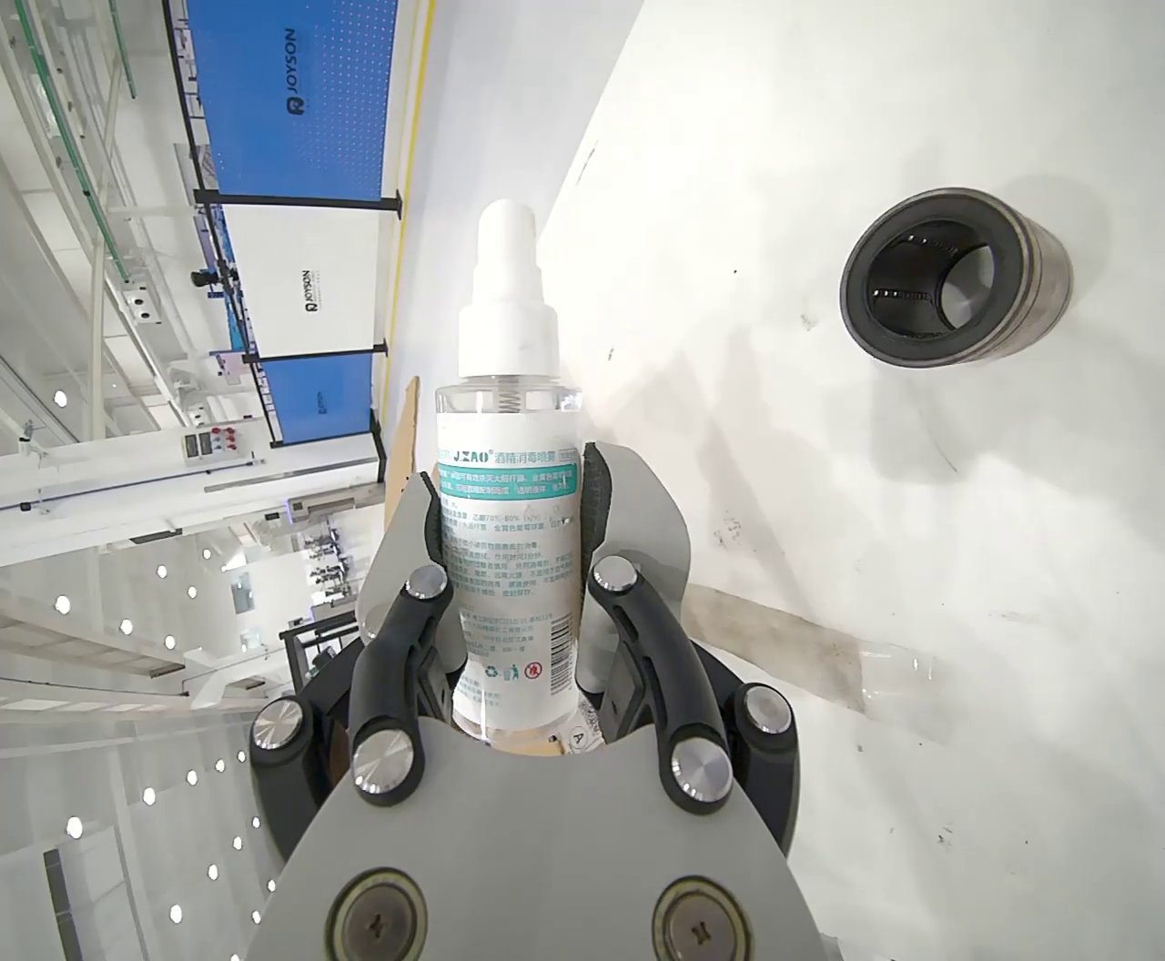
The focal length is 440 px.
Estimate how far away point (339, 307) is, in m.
3.396
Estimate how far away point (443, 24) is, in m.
1.906
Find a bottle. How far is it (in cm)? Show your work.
Position in the image: (507, 425)
Edges: (438, 472), (580, 471)
Size in the image = sqrt((580 - 438)**2 + (472 - 471)**2) = 142 px
True size ~ 3.6 cm
Distance = focal length * true size / size in the image = 440 * 3.6 / 142 = 11.2 cm
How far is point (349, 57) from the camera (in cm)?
208.3
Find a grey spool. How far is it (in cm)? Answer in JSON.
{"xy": [952, 278], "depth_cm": 15.1}
